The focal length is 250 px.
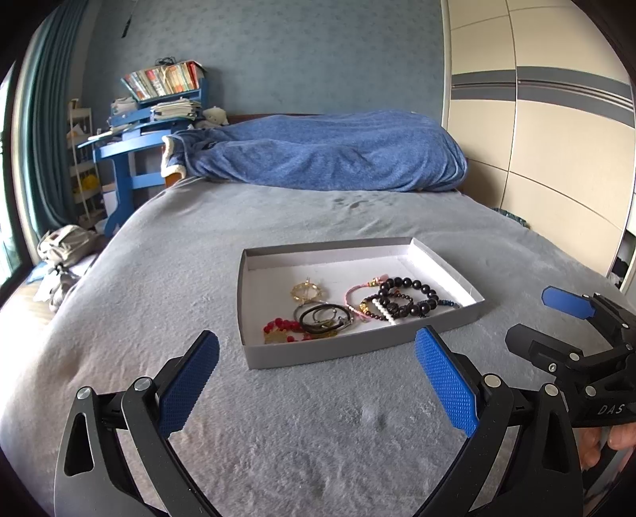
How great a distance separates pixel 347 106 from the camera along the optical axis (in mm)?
1542

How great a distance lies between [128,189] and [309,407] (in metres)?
2.001

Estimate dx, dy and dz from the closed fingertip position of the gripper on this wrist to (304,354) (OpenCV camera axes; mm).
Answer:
(-12, 48, 80)

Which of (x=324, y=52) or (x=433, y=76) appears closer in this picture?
(x=324, y=52)

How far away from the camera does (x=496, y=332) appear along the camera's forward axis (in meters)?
0.251

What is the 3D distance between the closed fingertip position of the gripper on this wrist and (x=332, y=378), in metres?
0.107

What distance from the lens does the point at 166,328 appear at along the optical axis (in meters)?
0.242

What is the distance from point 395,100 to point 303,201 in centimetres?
153.6

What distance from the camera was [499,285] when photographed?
34.8 cm

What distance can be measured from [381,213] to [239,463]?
2.060 ft

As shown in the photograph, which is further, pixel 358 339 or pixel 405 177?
pixel 405 177

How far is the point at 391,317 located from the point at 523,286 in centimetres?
31.2

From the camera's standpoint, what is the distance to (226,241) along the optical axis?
0.457 metres

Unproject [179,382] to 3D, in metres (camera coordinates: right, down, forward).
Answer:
(-0.049, 0.042, 0.069)

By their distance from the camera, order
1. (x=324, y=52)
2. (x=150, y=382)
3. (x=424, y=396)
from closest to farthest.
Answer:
(x=150, y=382), (x=424, y=396), (x=324, y=52)

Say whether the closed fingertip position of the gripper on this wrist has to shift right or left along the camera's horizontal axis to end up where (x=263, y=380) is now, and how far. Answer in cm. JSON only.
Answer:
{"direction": "left", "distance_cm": 5.0}

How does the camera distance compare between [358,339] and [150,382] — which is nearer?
[150,382]

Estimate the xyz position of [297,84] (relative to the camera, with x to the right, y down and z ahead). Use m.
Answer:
(-0.147, -1.269, 1.407)

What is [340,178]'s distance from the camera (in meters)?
0.957

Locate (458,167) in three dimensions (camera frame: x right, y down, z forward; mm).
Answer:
(644, -437, 928)

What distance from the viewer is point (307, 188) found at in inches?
37.67

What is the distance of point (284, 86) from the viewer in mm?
1402

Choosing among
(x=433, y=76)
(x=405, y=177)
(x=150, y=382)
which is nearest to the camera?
(x=150, y=382)

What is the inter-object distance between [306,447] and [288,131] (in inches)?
48.20

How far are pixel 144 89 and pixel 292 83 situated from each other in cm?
106.3

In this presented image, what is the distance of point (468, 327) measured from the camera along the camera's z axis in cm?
26.4

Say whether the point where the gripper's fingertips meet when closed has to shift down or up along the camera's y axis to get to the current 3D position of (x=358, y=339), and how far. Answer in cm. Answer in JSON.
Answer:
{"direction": "down", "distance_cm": 3.6}
